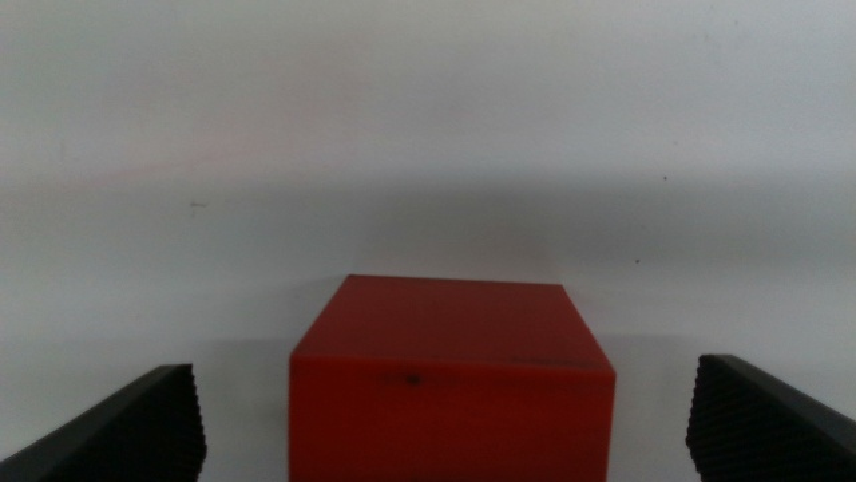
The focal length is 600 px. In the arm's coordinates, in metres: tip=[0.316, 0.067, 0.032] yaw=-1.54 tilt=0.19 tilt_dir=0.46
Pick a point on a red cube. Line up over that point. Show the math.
Red cube: at (452, 382)
Going straight down, the gripper lands at: (461, 401)
Error right in the image ≈ -0.001 m
Error up in the image ≈ 0.011 m
Image right, in the arm's axes = (cos(yaw), sin(yaw)) = (cos(-1.54), sin(-1.54)) = (0.031, -1.000)
Image up, in the arm's axes = (-sin(yaw), cos(yaw)) = (1.000, 0.031)
Move = error right · image right + error up · image up = -0.001 · (0.031, -1.000) + 0.011 · (1.000, 0.031) = (0.011, 0.001) m
Goal = tip + move = (0.316, 0.067) + (0.011, 0.001) = (0.327, 0.068) m
Length of the move = √(0.011² + 0.001²) = 0.011 m
Lined up before the move (within 0.02 m)? 0.011 < 0.02, so yes
